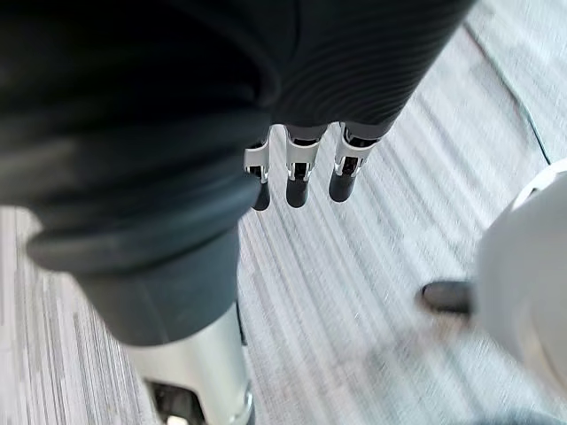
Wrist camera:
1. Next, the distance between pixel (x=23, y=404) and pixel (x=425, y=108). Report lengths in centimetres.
139.8 cm.
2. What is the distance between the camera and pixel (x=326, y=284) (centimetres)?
59.2 cm.
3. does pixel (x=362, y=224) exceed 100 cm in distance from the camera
No.
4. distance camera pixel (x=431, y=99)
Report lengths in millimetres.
579 mm.
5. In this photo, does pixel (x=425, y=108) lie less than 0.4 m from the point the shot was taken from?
No.
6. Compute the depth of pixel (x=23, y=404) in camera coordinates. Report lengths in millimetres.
808 mm.
